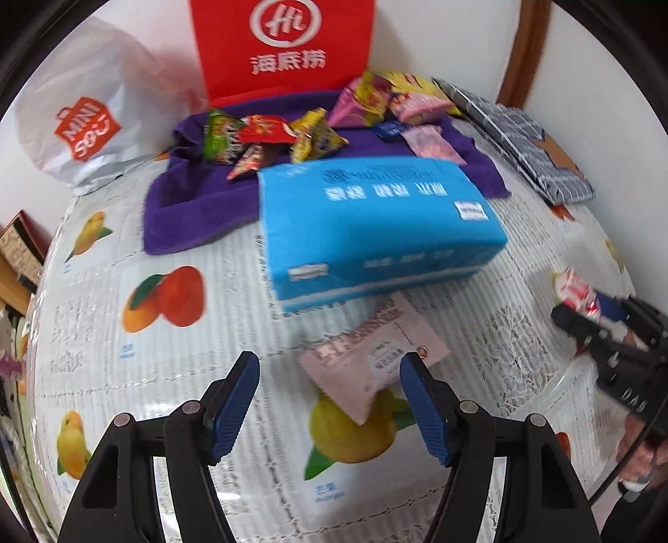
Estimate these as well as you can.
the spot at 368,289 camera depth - 16 centimetres
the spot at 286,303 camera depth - 15 centimetres
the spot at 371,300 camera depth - 17 centimetres
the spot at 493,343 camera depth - 16 centimetres
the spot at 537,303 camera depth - 18 centimetres
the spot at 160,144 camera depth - 25 centimetres
